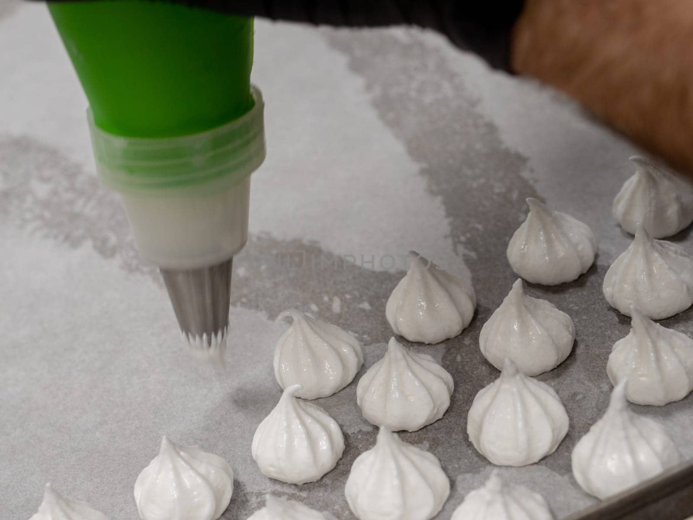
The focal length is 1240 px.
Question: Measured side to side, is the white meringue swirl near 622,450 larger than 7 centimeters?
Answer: no

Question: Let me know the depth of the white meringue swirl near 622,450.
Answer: 36.5 centimeters

